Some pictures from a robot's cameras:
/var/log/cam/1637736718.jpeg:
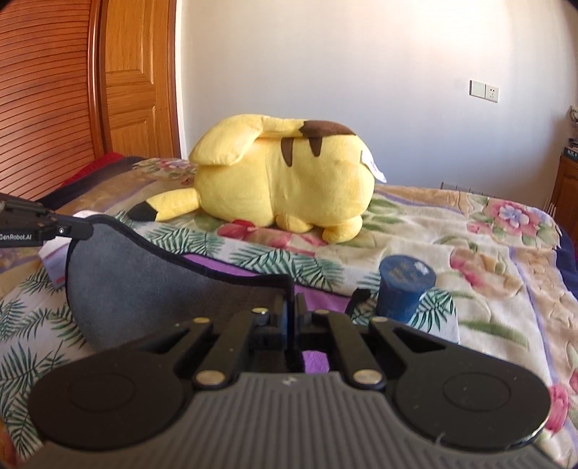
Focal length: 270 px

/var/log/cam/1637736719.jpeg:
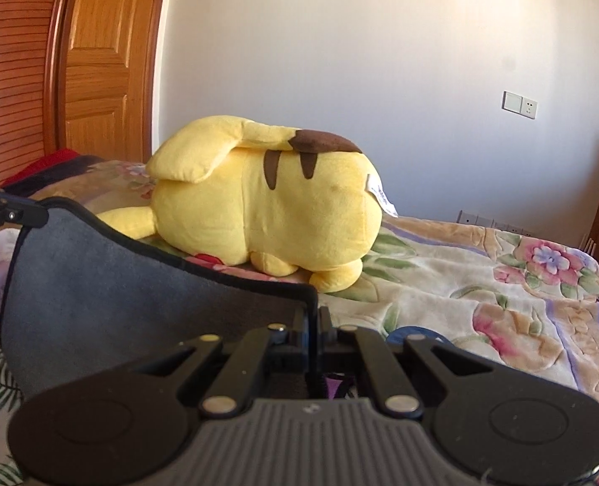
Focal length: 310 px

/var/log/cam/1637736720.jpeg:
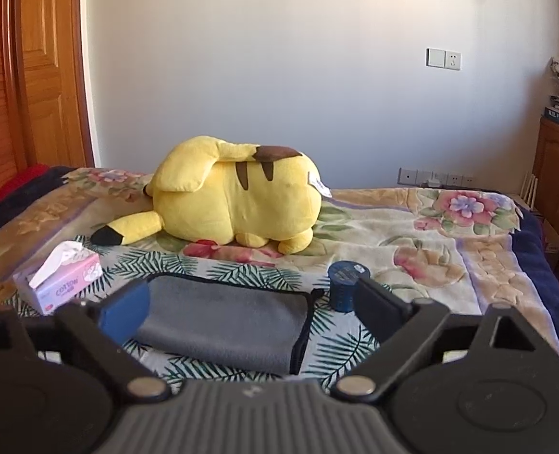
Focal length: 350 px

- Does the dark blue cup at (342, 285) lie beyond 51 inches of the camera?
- no
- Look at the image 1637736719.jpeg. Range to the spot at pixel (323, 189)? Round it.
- around 16 inches
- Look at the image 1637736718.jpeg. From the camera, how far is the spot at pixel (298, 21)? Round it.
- around 45 inches
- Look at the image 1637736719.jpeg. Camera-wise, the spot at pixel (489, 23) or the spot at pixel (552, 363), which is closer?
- the spot at pixel (552, 363)
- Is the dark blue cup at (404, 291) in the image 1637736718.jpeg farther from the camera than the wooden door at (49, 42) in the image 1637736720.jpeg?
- no
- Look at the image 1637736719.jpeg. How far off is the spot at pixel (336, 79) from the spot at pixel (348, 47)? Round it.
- around 7 inches
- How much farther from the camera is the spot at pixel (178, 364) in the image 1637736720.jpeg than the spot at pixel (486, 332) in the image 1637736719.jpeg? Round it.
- 3 inches
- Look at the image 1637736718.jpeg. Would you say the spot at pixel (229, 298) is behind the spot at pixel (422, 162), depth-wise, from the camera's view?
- no
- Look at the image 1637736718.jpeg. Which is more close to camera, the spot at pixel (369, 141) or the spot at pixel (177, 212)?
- the spot at pixel (177, 212)
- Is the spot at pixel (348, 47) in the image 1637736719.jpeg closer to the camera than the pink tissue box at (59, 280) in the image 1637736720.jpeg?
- no
